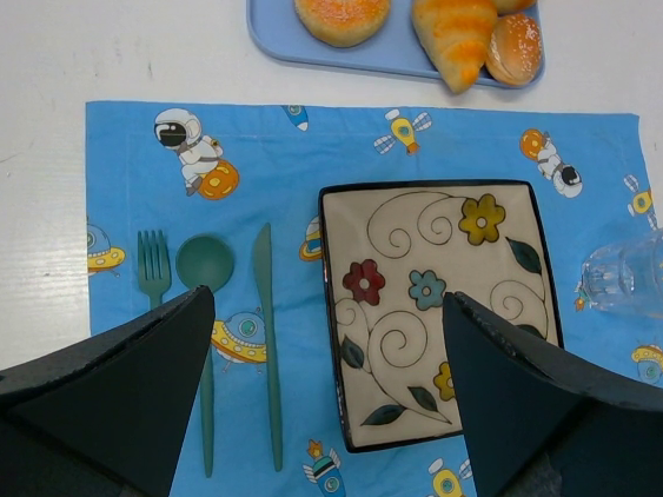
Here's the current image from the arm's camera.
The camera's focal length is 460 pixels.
**In this picture, how far from the camera is the fork, in centimetres? Not visible? Then just say NOT_FOUND.**
34.8

